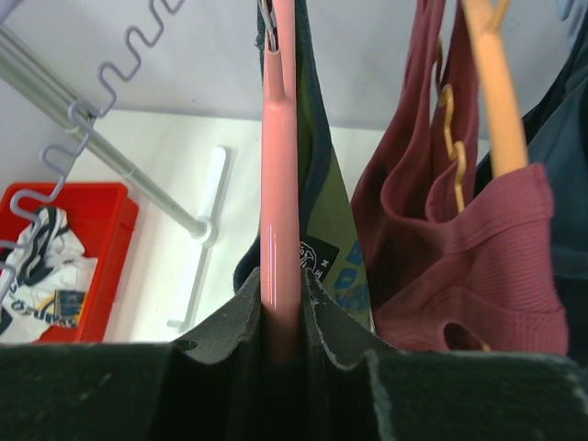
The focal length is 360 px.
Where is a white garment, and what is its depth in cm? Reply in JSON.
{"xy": [46, 296], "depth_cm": 63.4}
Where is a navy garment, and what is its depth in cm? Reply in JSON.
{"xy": [556, 126], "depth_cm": 22.8}
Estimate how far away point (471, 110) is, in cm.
23.4
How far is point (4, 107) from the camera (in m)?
0.742
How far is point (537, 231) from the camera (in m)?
0.132
